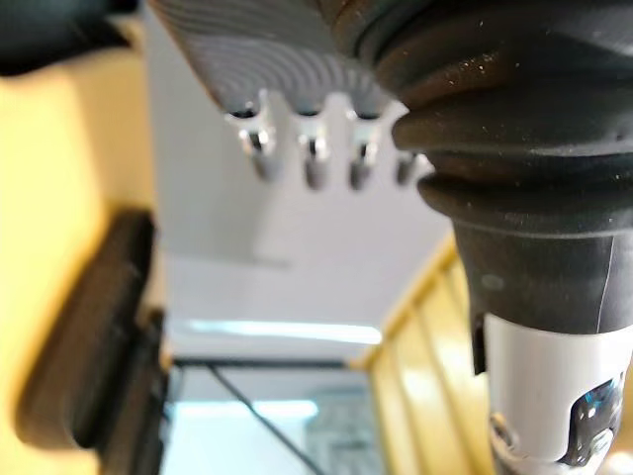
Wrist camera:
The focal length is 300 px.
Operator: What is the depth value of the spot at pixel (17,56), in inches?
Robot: That's 6.5 in.
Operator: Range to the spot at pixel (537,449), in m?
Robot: About 0.068 m.
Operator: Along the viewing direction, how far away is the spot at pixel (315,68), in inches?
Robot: The camera is 3.1 in from the spot at pixel (315,68).
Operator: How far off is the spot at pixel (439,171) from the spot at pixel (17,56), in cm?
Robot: Roughly 24.0 cm.
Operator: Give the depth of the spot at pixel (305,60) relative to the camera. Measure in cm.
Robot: Roughly 7.8 cm from the viewpoint.
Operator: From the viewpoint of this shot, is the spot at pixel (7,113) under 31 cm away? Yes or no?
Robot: yes
